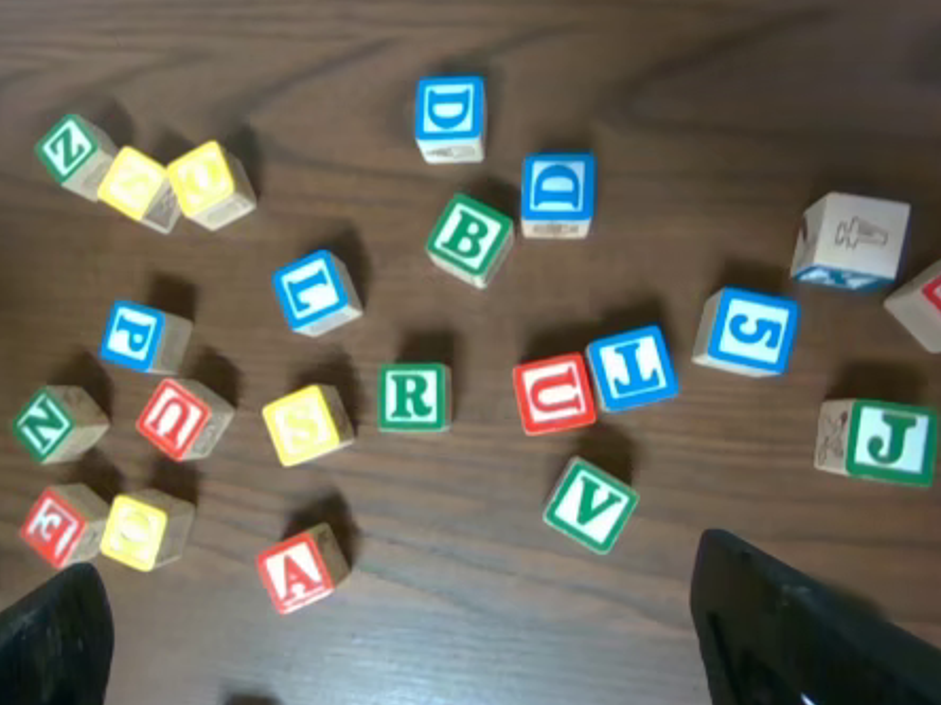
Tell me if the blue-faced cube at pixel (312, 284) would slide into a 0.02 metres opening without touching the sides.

no

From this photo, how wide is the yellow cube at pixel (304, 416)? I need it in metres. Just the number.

0.035

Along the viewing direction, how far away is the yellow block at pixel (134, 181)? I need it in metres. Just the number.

0.348

